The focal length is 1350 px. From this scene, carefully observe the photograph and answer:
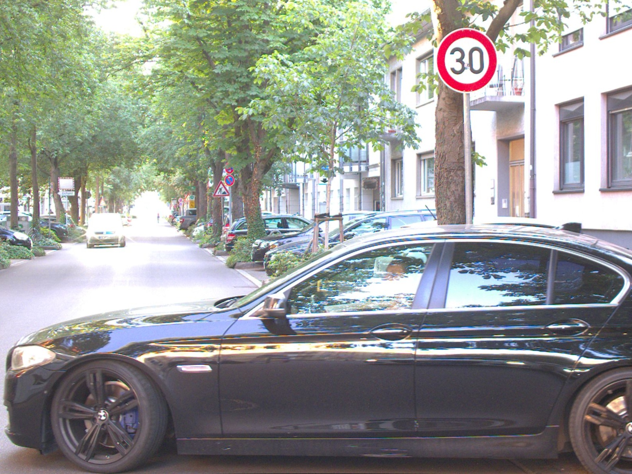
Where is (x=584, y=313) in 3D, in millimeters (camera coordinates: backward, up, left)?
(-7490, -422, -1484)

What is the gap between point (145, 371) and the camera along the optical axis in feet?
25.2

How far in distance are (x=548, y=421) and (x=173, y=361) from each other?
2.11m

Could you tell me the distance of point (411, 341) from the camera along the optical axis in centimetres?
751

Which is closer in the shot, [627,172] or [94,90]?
[627,172]

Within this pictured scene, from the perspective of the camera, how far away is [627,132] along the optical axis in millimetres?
26755

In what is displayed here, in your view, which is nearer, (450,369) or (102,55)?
(450,369)

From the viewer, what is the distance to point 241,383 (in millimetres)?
7591

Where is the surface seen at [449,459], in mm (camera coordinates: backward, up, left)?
(-7560, -1237, -747)

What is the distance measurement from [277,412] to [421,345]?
0.91 meters

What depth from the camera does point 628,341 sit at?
294 inches

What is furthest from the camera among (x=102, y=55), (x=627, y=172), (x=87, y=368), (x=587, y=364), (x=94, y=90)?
(x=94, y=90)

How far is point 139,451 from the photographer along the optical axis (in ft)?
25.3

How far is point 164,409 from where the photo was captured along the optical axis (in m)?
7.81

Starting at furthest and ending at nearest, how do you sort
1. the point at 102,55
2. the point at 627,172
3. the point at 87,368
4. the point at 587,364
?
the point at 102,55 → the point at 627,172 → the point at 87,368 → the point at 587,364

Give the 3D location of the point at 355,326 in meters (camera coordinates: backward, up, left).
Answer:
(-7.55, -0.50, -0.22)

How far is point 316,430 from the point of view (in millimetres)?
7643

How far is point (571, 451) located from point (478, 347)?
0.83 m

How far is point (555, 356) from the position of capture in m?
7.44

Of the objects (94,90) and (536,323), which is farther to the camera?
(94,90)

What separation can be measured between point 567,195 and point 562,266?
74.5ft

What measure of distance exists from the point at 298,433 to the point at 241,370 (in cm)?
48

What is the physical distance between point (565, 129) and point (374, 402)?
23.2 metres
